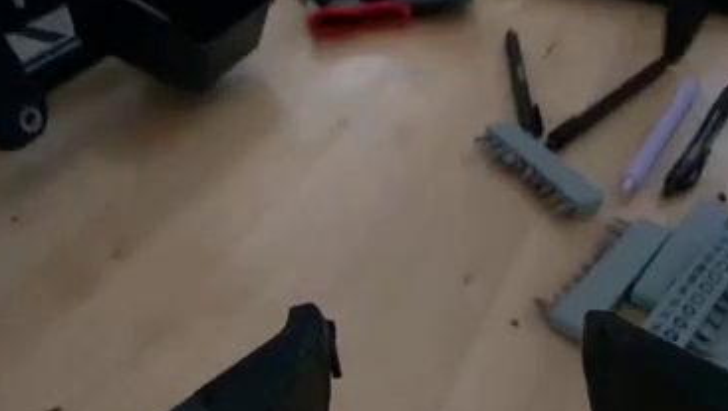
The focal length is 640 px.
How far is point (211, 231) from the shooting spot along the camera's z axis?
1.099 feet

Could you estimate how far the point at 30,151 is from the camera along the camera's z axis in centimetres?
40.0

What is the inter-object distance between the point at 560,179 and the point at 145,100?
0.276 meters

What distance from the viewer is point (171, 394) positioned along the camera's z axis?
10.26 inches

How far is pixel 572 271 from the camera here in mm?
299

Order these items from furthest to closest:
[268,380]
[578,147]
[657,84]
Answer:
[657,84], [578,147], [268,380]

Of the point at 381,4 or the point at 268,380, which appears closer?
the point at 268,380

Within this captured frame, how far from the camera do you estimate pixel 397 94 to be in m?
0.427

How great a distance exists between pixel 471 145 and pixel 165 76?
0.642 feet

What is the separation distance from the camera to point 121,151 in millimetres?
395

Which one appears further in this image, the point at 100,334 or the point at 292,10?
the point at 292,10

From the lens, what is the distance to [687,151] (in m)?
0.354

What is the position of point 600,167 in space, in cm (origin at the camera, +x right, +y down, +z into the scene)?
(13.4, -2.1, 35.8)

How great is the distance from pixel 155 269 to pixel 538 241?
0.188m

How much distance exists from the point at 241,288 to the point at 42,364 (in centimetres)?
8.8

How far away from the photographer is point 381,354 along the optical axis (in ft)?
0.884

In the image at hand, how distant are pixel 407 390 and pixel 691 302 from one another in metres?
0.123

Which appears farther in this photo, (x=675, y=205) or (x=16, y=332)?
(x=675, y=205)

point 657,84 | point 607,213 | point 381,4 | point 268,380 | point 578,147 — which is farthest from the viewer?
point 381,4

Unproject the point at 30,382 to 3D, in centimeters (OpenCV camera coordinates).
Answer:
(-13.8, 7.3, 26.9)

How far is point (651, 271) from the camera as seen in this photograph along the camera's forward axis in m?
0.283

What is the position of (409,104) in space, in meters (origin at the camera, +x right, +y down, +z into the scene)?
(0.030, -0.065, 0.418)

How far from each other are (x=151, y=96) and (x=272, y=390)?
0.404 meters
